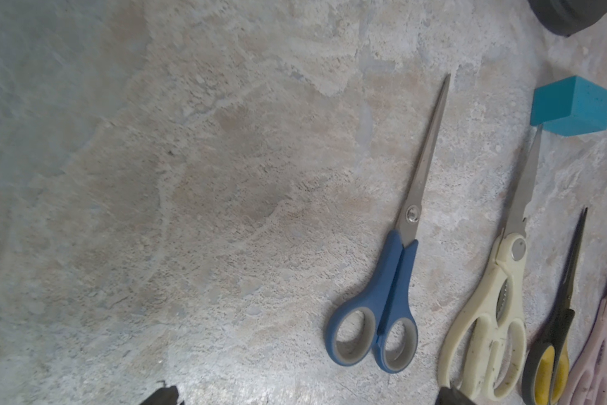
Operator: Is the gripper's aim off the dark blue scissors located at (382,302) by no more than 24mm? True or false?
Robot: False.
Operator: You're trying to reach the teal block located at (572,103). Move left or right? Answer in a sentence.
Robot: In this image, the teal block located at (572,103) sits on the gripper's right.
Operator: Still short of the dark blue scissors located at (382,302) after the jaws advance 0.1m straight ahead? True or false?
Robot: False.
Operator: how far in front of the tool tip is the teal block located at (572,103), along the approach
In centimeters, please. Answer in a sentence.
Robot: The teal block located at (572,103) lies ahead of the gripper tips, along the gripper axis, by 13.9cm.
